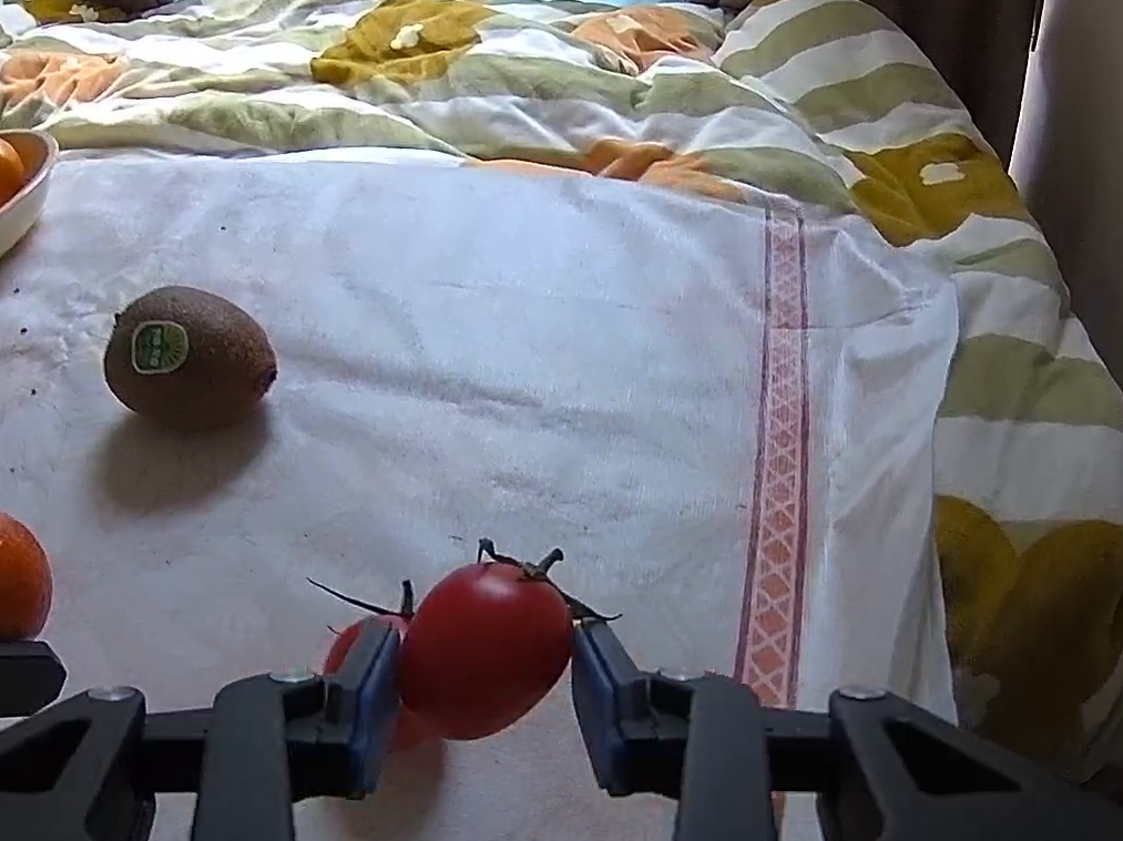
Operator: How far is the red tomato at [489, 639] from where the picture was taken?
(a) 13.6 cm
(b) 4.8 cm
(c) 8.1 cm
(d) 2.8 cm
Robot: (a)
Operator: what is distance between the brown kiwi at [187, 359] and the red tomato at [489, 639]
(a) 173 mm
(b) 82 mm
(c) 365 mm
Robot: (a)
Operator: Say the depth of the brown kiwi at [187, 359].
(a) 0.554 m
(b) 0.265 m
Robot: (b)
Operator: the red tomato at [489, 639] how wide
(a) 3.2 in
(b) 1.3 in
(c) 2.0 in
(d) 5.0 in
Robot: (b)
